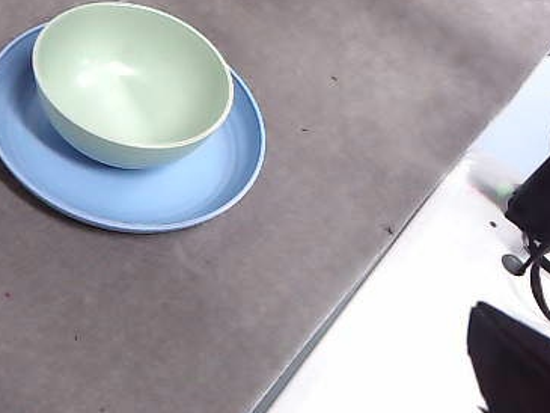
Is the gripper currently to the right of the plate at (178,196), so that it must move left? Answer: yes
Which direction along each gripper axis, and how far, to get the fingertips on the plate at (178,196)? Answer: 28 millimeters left; 117 millimeters down; 328 millimeters forward
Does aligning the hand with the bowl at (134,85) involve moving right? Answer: no
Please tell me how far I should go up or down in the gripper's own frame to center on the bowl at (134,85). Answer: 57 millimeters down
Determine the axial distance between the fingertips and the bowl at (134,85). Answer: 404 millimeters
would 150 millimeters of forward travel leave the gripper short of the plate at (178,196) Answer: yes
